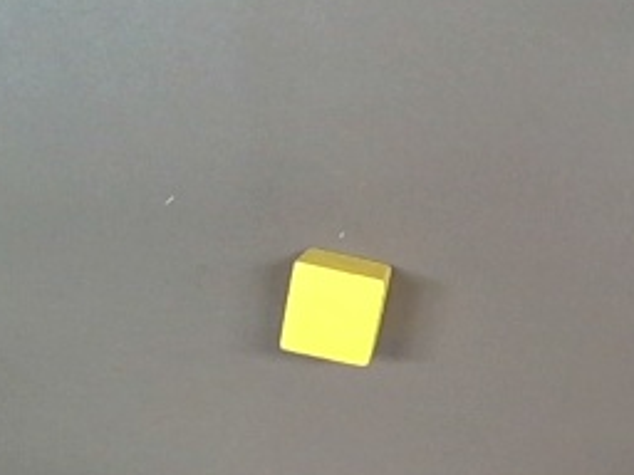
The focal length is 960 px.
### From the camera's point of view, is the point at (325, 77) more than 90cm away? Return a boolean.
False

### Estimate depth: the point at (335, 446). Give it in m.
Approx. 0.577m

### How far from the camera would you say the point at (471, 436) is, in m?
Approx. 0.562m

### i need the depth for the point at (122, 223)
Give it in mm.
Approx. 580mm

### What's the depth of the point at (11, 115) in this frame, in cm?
Approx. 58.2cm

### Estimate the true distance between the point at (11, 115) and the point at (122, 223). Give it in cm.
Approx. 8.3cm

